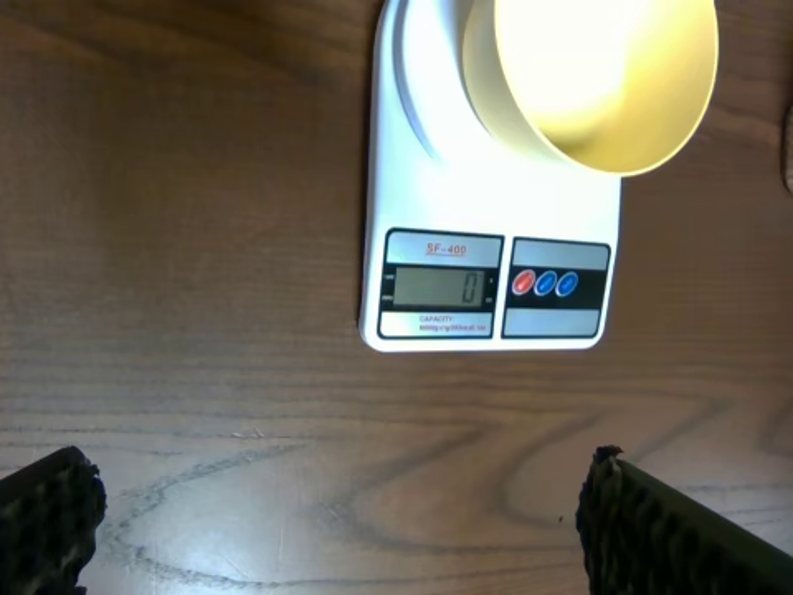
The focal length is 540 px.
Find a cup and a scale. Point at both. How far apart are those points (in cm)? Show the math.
Cup: pixel (592, 71), depth ≈ 27.1 cm
Scale: pixel (493, 220), depth ≈ 27.8 cm
Difference in the image plane ≈ 8.9 cm
Depth difference = 27.8 − 27.1 = 0.7 cm
Distance = √(difference in the image plane² + depth difference²) = √(8.9² + 0.7²) = 8.9 cm
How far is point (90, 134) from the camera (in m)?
0.234
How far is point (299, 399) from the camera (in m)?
0.272
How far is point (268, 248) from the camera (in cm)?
26.3
